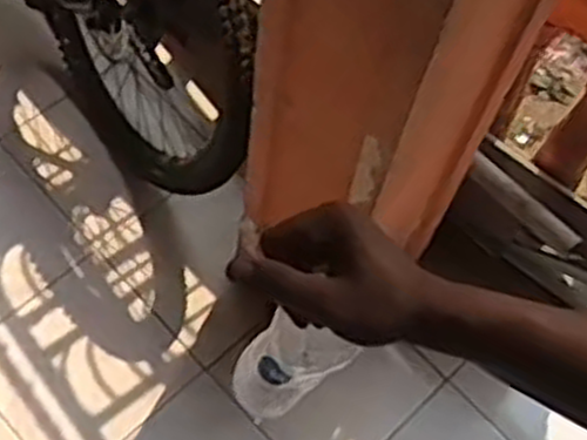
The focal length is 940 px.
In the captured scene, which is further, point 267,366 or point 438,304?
point 267,366

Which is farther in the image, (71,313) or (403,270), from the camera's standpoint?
(71,313)

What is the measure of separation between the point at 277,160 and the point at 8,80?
0.85 m

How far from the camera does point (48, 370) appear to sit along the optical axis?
1.75 m

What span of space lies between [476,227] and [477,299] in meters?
1.16

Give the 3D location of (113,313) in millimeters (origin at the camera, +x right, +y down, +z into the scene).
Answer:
(-337, 175, 1796)

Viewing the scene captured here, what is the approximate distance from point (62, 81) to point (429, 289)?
1615mm

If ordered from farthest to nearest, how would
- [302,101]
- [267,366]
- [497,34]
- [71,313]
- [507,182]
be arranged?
[71,313], [507,182], [497,34], [302,101], [267,366]

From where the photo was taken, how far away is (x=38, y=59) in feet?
6.73

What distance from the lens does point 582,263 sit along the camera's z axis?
5.389ft

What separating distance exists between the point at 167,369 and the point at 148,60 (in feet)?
1.88

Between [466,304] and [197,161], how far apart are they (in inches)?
43.96

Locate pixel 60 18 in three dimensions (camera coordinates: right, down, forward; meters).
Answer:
(-0.448, -0.389, 1.807)

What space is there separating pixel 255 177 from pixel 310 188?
0.316 feet

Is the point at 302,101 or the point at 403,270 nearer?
the point at 403,270

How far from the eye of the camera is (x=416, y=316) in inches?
23.85

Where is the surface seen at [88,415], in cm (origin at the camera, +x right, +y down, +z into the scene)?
(-36.4, 34.8, 172.1)

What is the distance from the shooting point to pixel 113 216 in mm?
1891

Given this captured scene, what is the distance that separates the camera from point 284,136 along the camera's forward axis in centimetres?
136.0

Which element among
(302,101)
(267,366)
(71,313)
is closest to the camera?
(267,366)

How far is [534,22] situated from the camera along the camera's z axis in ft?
4.61

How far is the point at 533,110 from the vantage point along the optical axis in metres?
2.18

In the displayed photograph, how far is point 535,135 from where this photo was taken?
2142 millimetres
